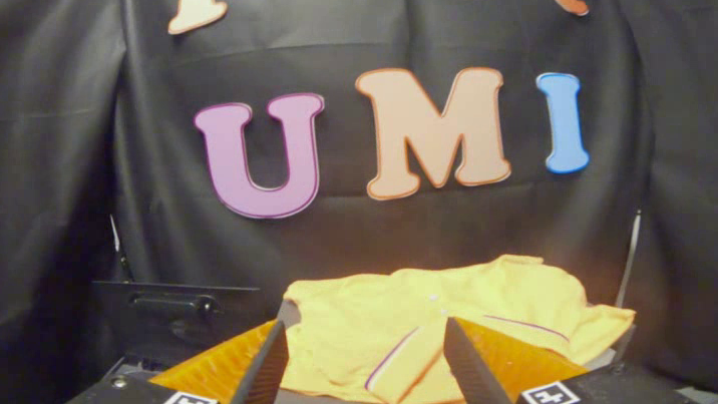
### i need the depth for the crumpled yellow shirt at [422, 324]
31.6 cm

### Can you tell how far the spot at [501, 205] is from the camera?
71.4 cm

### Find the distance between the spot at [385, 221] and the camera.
71.2 cm

